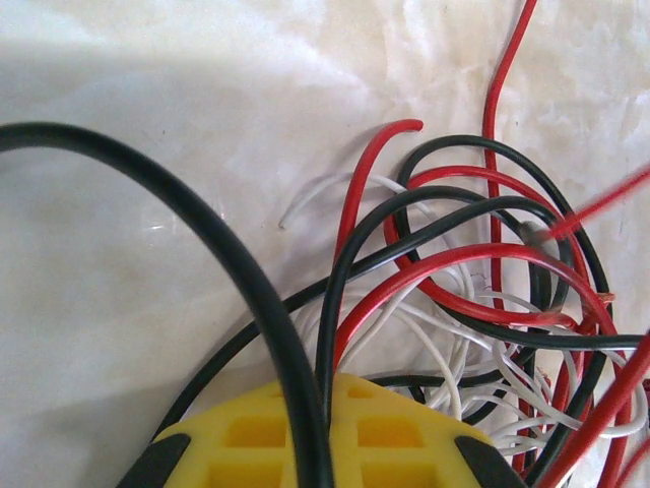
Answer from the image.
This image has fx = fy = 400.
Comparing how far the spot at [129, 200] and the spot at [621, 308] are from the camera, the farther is the spot at [621, 308].
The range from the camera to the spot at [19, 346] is 6.8 centimeters.
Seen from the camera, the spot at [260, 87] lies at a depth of 8.9 centimeters.
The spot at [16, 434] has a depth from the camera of 6.8 centimeters.
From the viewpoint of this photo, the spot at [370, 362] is 11.0 centimeters away.
